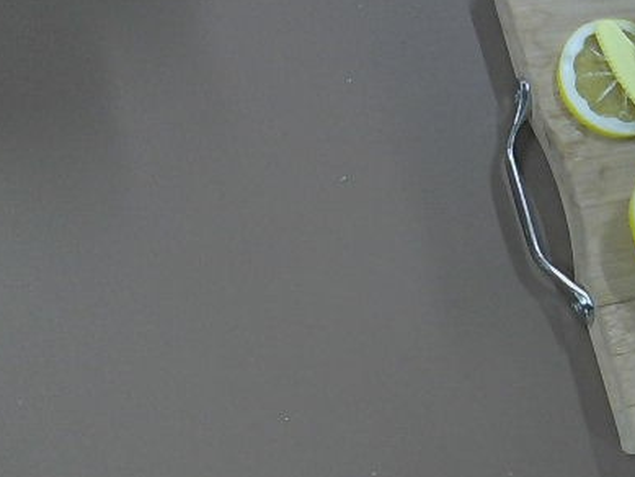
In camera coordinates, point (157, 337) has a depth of 318 mm.
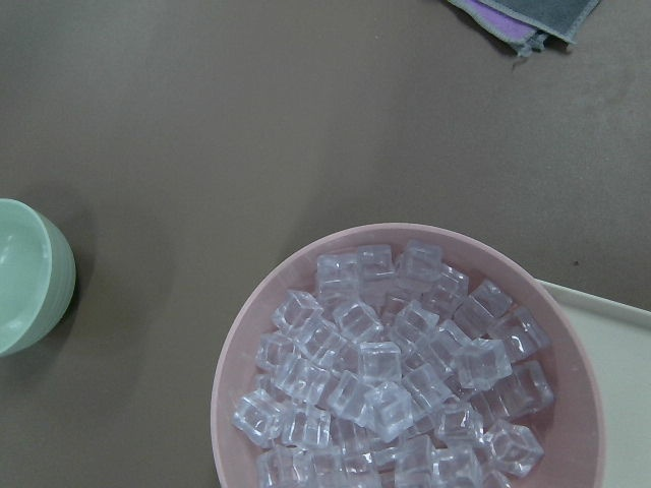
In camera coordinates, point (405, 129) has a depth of 379 mm.
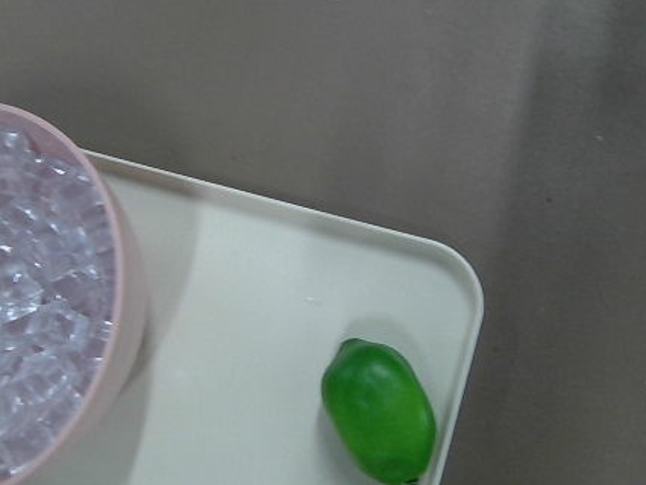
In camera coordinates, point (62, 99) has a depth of 460 mm.
